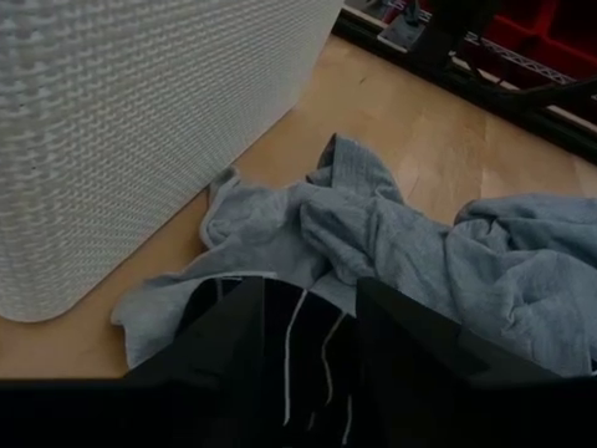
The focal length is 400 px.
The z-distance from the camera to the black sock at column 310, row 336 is nineteen centimetres.
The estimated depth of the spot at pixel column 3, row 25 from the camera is eight centimetres.
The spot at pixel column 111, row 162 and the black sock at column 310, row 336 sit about eleven centimetres from each other.
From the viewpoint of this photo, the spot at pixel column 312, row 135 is thirty-eight centimetres away.
